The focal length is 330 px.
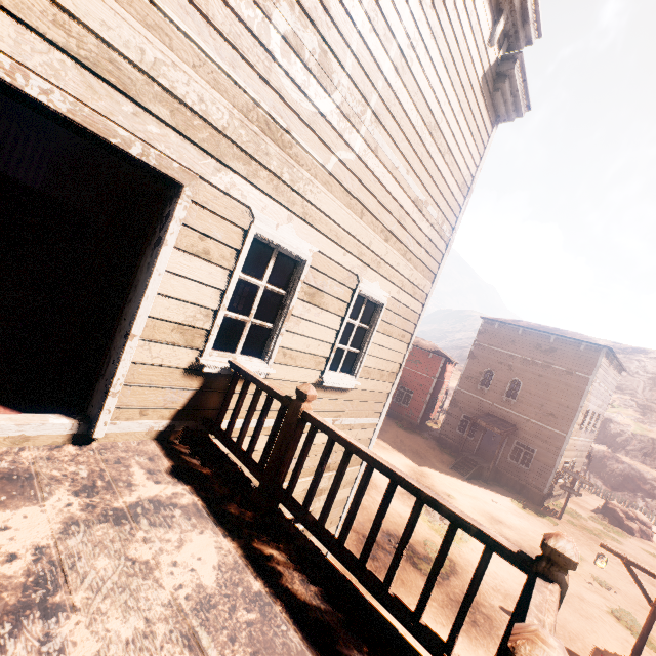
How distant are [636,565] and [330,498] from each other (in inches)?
520

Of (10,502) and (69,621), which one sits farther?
(10,502)

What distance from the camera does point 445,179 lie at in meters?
5.81

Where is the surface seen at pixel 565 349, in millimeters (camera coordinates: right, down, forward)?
(16074, 1423, 22219)

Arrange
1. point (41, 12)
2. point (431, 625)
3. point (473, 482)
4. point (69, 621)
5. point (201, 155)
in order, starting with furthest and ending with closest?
point (473, 482), point (431, 625), point (201, 155), point (41, 12), point (69, 621)

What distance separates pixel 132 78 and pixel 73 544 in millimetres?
3026

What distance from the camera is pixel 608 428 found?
38.5 meters

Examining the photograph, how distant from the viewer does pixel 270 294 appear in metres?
9.64

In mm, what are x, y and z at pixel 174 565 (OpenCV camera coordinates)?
(-928, 1436, 1985)

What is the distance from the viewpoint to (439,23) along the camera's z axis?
4480 millimetres

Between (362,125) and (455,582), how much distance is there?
43.7ft

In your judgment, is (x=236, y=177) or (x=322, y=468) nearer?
(x=322, y=468)

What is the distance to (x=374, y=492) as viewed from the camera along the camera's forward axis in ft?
48.6

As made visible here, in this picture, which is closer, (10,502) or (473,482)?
(10,502)

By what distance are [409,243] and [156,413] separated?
449 centimetres

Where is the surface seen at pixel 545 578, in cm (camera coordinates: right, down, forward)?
(106, 122, 159)

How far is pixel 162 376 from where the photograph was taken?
10.2 ft

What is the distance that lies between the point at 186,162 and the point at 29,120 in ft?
38.4

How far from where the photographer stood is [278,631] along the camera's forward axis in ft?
5.99

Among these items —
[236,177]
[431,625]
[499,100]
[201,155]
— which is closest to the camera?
[201,155]

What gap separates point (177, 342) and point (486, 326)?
27284 millimetres

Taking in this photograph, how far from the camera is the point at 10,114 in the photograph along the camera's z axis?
9766mm

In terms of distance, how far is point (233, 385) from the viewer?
3.46 metres
